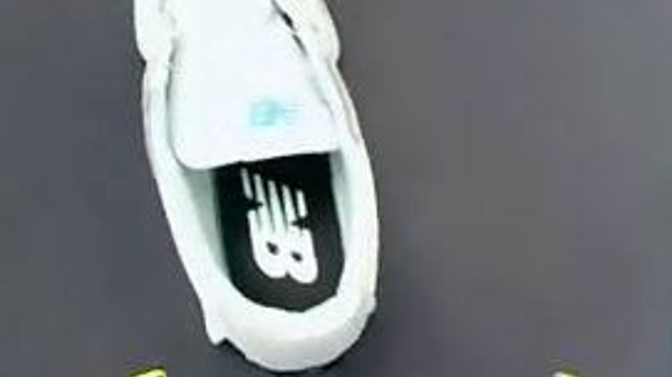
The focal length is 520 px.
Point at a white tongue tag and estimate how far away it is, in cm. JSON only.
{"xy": [244, 97], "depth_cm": 20.2}
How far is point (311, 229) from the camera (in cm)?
25.5
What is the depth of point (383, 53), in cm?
31.7
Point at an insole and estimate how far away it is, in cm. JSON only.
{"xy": [278, 204], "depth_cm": 25.5}
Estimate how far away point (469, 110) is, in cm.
32.3
